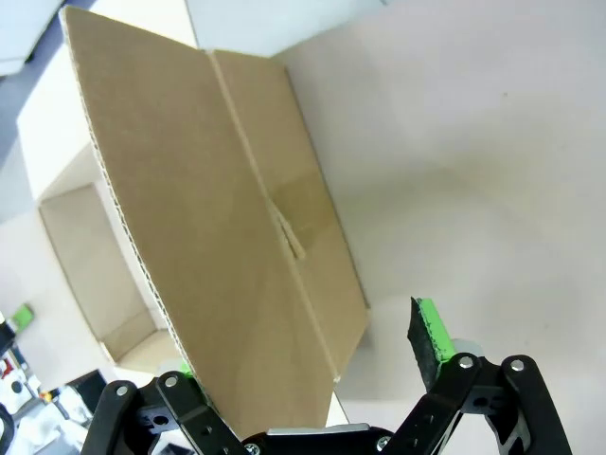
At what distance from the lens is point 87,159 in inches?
12.51

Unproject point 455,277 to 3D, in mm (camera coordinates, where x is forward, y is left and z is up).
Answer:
(285, -135, -36)

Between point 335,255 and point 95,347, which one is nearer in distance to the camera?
point 335,255

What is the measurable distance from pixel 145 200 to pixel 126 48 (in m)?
0.069

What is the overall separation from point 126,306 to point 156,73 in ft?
1.374

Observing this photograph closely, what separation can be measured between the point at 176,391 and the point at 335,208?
23.7 centimetres

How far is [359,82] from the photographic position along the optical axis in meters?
0.264

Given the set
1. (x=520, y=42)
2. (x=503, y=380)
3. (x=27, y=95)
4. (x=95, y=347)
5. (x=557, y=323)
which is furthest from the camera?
(x=27, y=95)

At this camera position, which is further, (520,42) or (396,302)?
(396,302)

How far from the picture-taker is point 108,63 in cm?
10.9

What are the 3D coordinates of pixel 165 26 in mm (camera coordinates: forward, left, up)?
(196, 96, 145)

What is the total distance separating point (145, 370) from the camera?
0.370 meters

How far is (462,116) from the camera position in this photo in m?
0.239

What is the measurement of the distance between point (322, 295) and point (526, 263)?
178 millimetres

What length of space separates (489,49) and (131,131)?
24.9 centimetres

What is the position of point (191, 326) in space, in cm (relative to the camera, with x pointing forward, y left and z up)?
(12.4, 4.2, -3.4)

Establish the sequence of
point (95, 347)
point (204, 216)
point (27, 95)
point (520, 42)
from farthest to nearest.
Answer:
point (27, 95)
point (95, 347)
point (520, 42)
point (204, 216)

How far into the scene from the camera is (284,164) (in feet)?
0.779

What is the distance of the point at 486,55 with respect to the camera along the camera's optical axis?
213 millimetres

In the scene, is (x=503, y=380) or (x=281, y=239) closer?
(x=503, y=380)

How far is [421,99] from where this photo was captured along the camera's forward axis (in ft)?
0.813

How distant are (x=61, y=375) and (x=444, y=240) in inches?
20.29

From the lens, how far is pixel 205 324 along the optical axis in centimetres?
13.2
